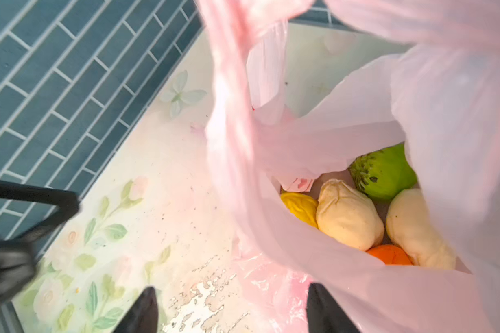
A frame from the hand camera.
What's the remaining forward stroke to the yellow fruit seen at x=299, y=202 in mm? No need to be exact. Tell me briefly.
200 millimetres.
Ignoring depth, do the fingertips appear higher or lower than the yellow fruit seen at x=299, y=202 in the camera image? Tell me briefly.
The fingertips are lower in the camera image.
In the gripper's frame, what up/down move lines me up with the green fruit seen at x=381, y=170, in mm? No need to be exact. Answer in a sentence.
For the arm to point straight at the green fruit seen at x=381, y=170, its up/down shift in the gripper frame is 78 millimetres down.
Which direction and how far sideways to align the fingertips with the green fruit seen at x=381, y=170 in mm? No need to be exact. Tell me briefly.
About 174 millimetres to the right, I think.
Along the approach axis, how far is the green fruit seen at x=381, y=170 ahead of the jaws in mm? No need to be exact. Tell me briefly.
Around 197 millimetres to go.
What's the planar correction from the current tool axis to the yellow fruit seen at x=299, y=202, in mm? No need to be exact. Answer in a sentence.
You'd move 89 millimetres to the right and 123 millimetres down.
